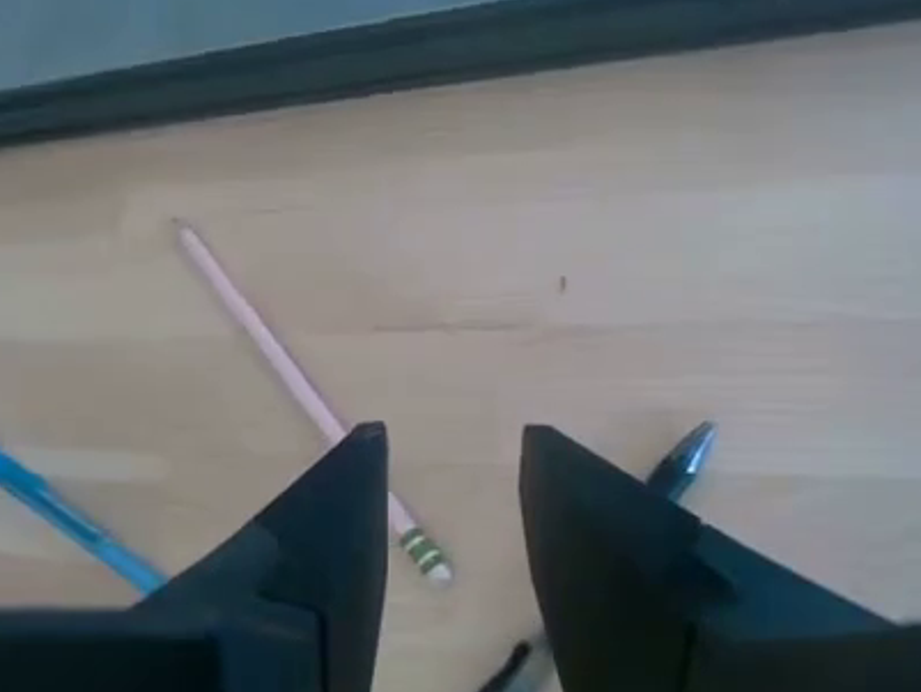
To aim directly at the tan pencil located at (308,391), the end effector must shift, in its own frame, down.
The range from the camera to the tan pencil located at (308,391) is 287 millimeters.
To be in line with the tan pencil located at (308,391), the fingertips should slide 41 millimeters to the left.
